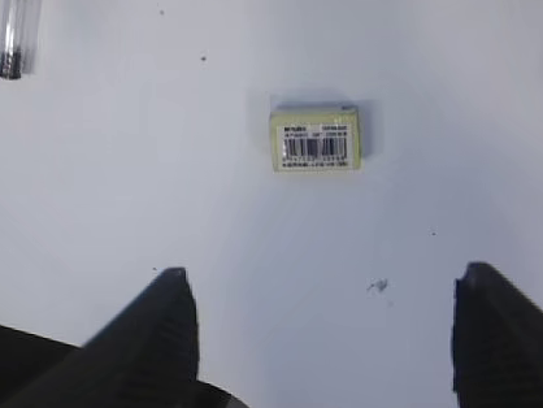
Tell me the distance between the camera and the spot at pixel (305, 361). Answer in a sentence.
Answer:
The z-distance from the camera to the spot at pixel (305, 361) is 28.6 centimeters.
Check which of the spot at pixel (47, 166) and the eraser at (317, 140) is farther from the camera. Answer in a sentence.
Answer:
As for the spot at pixel (47, 166) and the eraser at (317, 140), the farther away is the spot at pixel (47, 166).
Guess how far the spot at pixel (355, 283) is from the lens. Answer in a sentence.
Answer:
The estimated depth of the spot at pixel (355, 283) from the camera is 26.4 centimeters.
